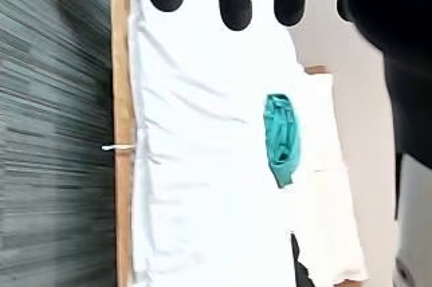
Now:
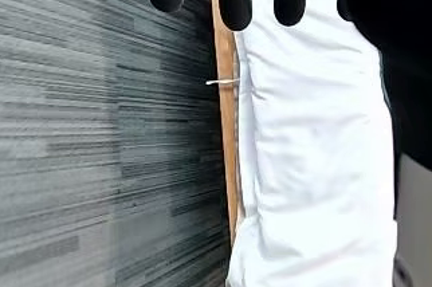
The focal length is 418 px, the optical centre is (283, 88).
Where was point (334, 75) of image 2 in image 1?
[227, 140]
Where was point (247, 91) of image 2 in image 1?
[144, 157]
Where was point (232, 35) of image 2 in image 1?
[131, 103]
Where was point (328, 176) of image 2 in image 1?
[219, 234]
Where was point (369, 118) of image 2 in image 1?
[258, 179]
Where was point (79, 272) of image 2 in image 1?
out of view
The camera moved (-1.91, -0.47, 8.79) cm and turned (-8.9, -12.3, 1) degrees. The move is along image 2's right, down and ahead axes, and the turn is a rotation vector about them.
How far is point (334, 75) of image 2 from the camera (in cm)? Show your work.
In image 1: (227, 140)
Lens distortion: small
Corrected for the turn = (227, 140) rotated by (8.9, 12.3, -1) degrees = (318, 75)
Parallax in x = 318 − 334 = -16 px
Pixels from centre = 318 − 283 = 35 px
Depth = (focal length × move right − pixels from centre × move ahead) / parallax = (418 × (-1.91) − 35 × 8.79) / (-16) = (-798.38 − 307.65) / (-16) = -1106.03 / (-16) = 69.1 cm
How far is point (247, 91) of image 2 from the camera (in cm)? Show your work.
In image 1: (144, 157)
Lens distortion: small
Corrected for the turn = (144, 157) rotated by (8.9, 12.3, -1) degrees = (240, 91)
Parallax in x = 240 − 247 = -7 px, too small to triangulate
Depth by eye ≈ 75.0 cm
